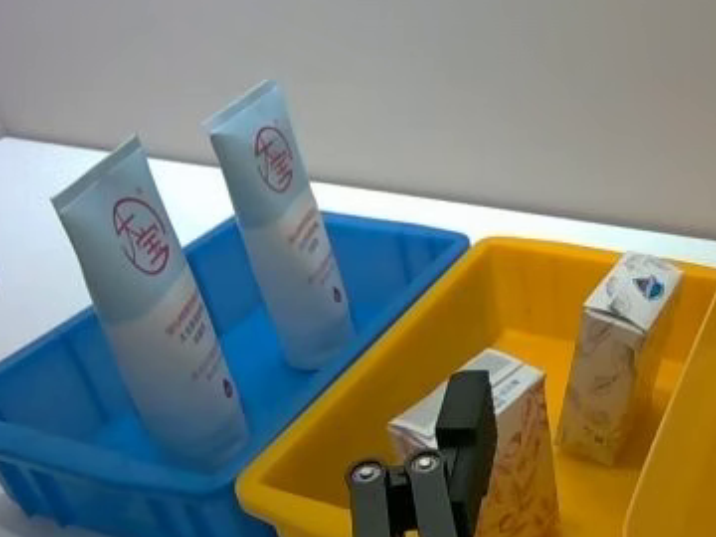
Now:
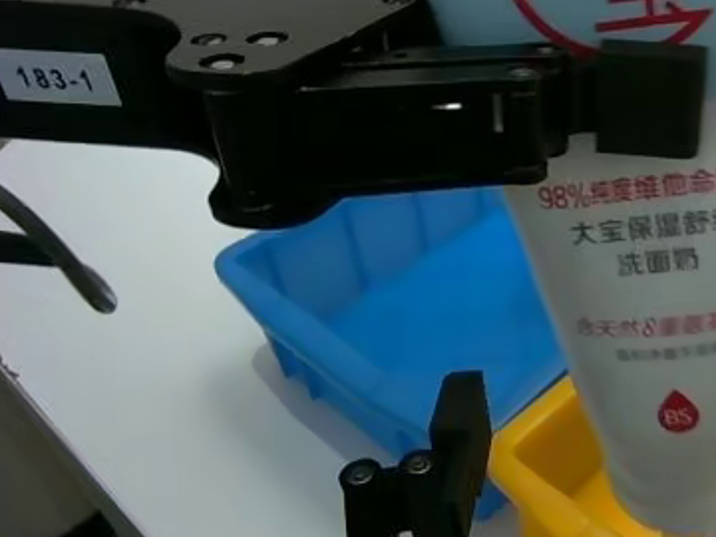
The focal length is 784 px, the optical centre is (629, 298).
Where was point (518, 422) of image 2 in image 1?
[265, 458]
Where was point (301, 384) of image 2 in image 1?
[47, 519]
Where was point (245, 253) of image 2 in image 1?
out of view
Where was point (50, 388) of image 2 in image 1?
out of view
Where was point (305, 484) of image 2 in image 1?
out of view
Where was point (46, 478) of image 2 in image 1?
out of view
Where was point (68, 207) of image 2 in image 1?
out of view
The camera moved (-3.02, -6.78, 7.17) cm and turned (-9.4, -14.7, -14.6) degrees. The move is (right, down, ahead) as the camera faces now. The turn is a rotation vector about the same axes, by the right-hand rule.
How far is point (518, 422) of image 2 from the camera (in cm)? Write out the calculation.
Same point in image 1: (265, 458)
Lens distortion: small
Without the rotation = (265, 458) rotated by (9.4, 14.7, 14.6) degrees = (479, 257)
Parallax in y = 257 - 422 = -165 px
Pixels from centre = 257 - 298 = -41 px
Depth = (focal length * move down - pixels from centre * move ahead) / parallax = (784 * (-6.78) - (-41) * 7.17) / (-165) = (-5315.52 - (-293.97)) / (-165) = -5021.55 / (-165) = 30.4 cm
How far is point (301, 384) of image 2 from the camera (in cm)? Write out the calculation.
Same point in image 1: (47, 519)
Lens distortion: too large to triangulate
Depth by eye ≈ 40.8 cm
